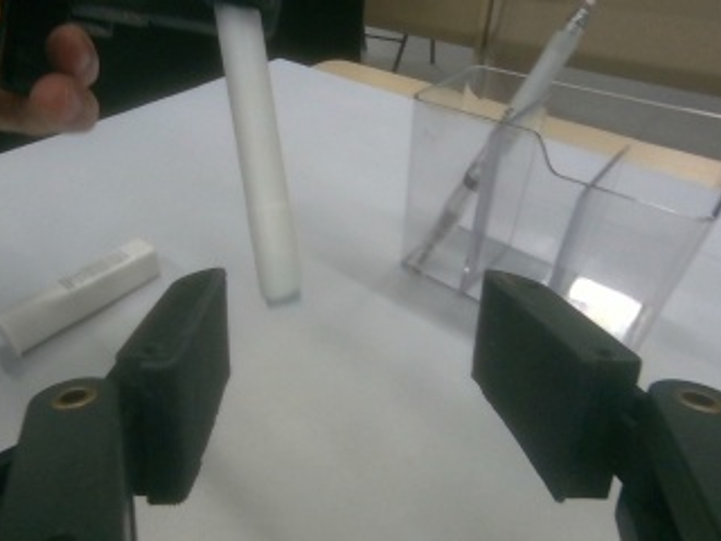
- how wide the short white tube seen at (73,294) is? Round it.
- 2 cm
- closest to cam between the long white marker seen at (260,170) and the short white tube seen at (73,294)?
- the long white marker
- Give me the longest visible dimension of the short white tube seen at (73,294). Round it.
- 9 cm
